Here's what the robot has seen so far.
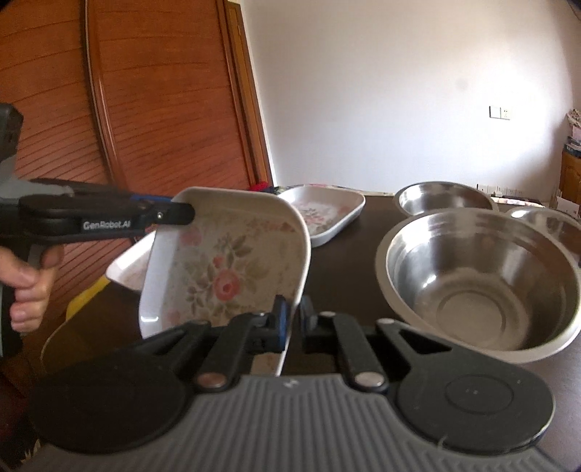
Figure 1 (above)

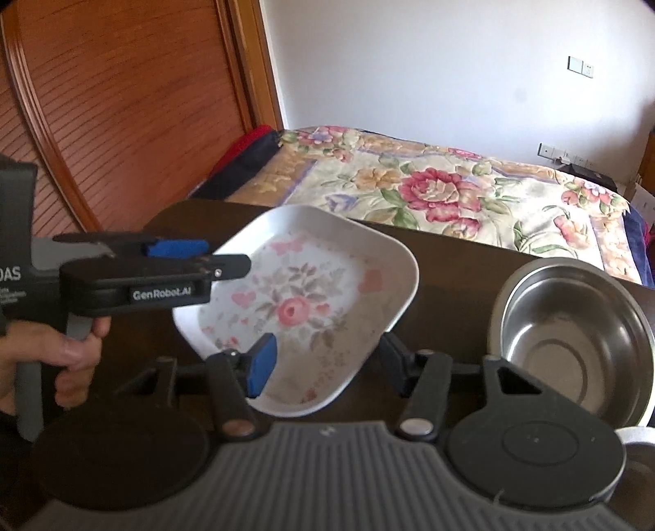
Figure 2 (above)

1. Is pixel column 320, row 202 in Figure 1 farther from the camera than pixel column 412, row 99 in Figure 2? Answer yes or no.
No.
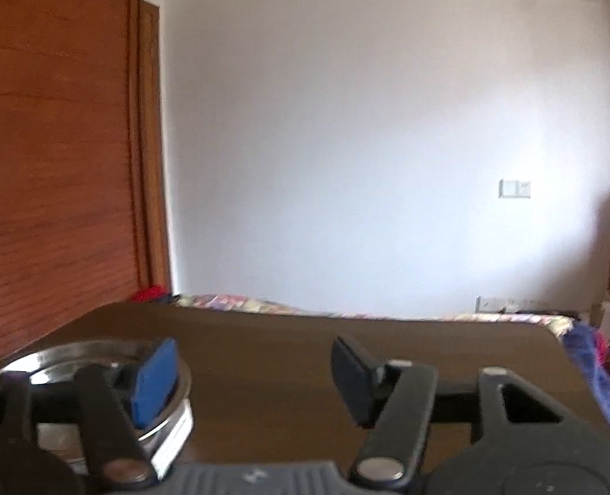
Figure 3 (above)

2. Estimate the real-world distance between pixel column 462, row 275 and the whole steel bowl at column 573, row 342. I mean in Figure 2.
10 cm.
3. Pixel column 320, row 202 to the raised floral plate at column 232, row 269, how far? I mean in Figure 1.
27 cm.
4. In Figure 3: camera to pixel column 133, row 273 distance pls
139 cm.
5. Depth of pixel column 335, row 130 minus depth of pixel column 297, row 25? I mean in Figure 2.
-22 cm.
